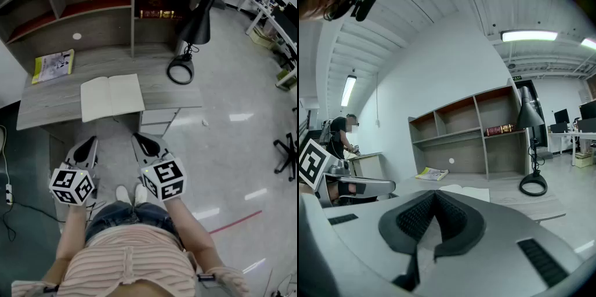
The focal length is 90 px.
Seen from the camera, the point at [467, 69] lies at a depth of 616 millimetres.
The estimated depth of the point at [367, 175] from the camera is 934 millimetres.
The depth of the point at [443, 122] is 756 millimetres.
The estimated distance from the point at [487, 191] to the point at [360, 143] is 3563 millimetres.
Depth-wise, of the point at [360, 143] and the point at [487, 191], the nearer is the point at [487, 191].
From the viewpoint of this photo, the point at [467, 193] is 433 millimetres away.
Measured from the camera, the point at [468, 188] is 470 millimetres away.
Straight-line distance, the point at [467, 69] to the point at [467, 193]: 946 millimetres.
